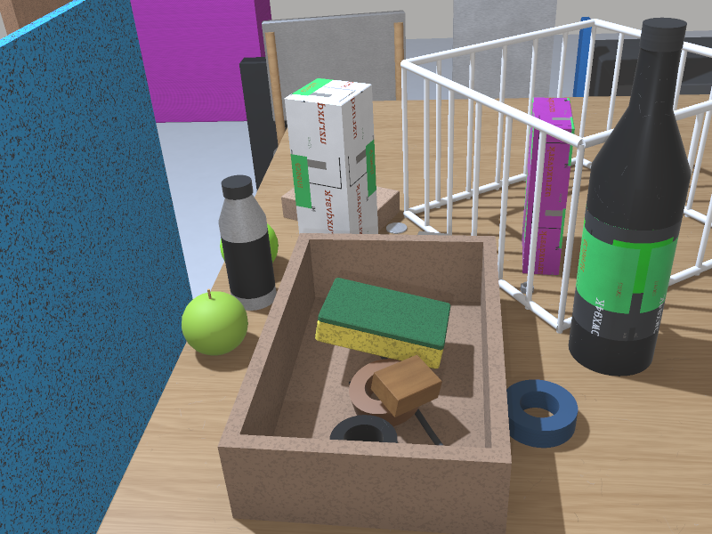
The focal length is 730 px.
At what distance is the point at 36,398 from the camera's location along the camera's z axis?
973 mm

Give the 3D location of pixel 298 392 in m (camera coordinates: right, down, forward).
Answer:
(-0.052, 0.113, 0.655)

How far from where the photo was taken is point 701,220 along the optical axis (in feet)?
2.855

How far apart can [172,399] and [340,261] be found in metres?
0.217

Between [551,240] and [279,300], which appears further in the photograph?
[551,240]

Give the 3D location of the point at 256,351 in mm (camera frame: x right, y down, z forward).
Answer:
(-81, 69, 591)

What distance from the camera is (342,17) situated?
2123mm

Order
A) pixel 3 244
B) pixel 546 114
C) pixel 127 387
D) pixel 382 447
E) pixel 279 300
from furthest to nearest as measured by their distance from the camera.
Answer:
pixel 127 387, pixel 3 244, pixel 546 114, pixel 279 300, pixel 382 447

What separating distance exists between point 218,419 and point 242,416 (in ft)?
0.377

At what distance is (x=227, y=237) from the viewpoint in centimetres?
72.9

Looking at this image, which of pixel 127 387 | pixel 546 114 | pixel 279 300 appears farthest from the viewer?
pixel 127 387

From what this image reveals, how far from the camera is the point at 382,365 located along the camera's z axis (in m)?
0.636

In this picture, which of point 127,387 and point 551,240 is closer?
point 551,240

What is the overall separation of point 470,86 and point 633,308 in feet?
1.253

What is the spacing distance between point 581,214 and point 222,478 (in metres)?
0.564

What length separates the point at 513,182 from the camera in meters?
0.986

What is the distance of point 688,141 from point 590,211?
0.583 meters

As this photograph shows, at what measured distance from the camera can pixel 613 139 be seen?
0.571 meters

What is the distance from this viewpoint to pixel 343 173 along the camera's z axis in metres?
0.742

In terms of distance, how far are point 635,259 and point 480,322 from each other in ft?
0.599

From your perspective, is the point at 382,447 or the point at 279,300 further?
the point at 279,300

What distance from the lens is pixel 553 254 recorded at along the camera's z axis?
0.784 metres

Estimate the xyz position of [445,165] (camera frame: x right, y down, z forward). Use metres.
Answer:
(0.130, -0.148, 1.058)
